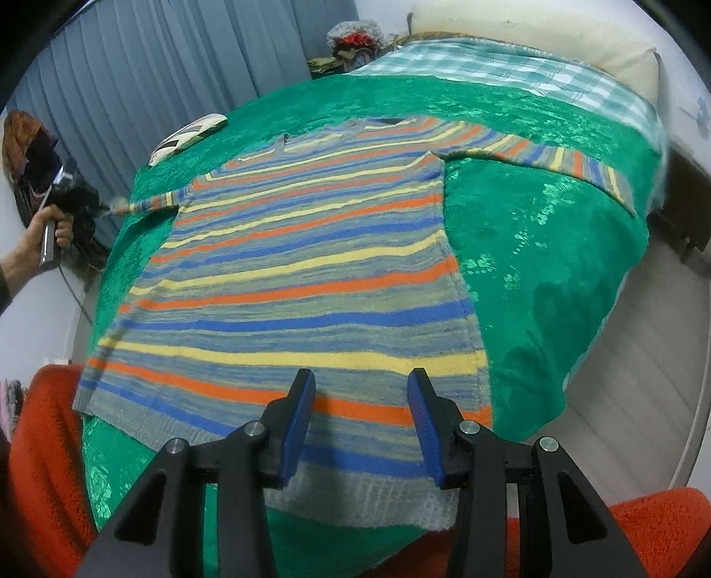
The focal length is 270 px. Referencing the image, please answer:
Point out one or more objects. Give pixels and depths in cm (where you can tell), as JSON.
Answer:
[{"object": "checked sheet", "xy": [489, 71]}, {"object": "striped knit sweater", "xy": [302, 266], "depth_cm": 19.4}, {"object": "green bedspread", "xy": [533, 248], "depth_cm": 15.0}, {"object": "folded pale cloth", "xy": [186, 135], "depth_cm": 80.3}, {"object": "pillow", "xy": [555, 40]}]

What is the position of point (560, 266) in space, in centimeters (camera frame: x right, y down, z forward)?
(12.9, -2.5, 14.0)

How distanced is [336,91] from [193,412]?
3.411 ft

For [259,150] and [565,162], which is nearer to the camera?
[565,162]

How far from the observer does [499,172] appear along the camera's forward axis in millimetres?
218

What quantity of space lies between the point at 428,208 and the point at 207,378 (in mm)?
196

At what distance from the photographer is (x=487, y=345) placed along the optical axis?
0.408 feet

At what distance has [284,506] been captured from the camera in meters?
0.100

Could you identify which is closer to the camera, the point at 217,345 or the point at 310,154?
the point at 217,345

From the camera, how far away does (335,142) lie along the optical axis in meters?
0.370

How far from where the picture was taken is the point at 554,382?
123 millimetres

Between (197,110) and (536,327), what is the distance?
8.107ft

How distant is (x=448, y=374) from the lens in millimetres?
117

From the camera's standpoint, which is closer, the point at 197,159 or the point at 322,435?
the point at 322,435

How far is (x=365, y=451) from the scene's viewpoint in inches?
4.31

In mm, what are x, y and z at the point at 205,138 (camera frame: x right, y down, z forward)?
(-625, -680, 839)

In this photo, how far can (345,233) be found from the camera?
0.203m

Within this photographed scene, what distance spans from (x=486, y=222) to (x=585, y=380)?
64.1 cm
